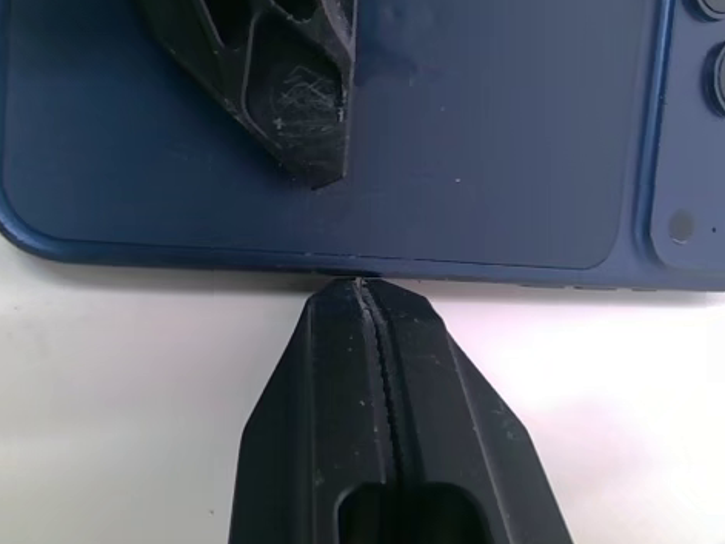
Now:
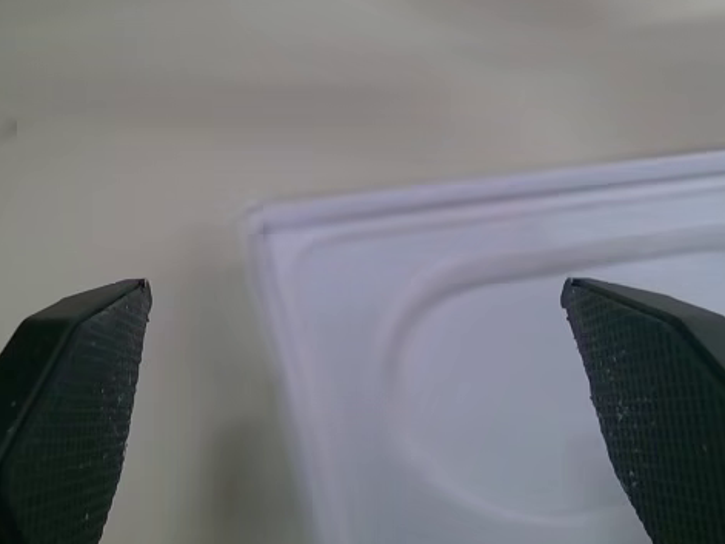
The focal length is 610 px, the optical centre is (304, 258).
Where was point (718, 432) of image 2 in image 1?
on the gripper
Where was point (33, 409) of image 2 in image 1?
on the gripper
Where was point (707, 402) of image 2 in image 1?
on the gripper
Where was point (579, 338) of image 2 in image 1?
on the gripper
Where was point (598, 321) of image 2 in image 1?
on the gripper
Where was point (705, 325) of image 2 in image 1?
on the gripper
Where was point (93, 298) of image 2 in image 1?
on the gripper
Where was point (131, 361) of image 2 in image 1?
on the gripper
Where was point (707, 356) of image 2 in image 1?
on the gripper
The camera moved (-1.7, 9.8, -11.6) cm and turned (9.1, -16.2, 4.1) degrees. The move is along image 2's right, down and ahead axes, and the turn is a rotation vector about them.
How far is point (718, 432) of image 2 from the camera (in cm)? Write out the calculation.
Match in image 1: it moves with the camera, so can't triangulate
Depth by eye ~ 6.5 cm
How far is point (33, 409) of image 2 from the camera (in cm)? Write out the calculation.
Match in image 1: it moves with the camera, so can't triangulate
Depth by eye ~ 6.1 cm
